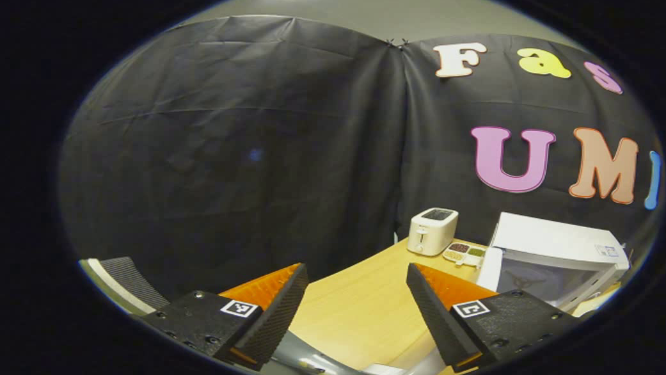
Input: Next, the distance between the surface at (x=320, y=218) and the boxy white toaster at (x=432, y=230). I need it in m. Answer in JSON.
Output: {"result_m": 0.393}
Input: Measure the straight-line distance from the surface at (x=263, y=91) to the surface at (x=411, y=51). I need it in m. Answer in JSON.
Output: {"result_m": 0.754}
Input: Is the boxy white toaster at (x=432, y=230) further back in the scene than the surface at (x=411, y=51)? Answer in JSON.
Output: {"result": false}
Input: Distance of the surface at (x=386, y=126) from the lens, in m? Answer in JSON.
Output: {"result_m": 0.813}
Input: Tell me how much more distant the surface at (x=320, y=218) is than the surface at (x=222, y=259). I need it in m. Answer in JSON.
Output: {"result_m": 0.163}
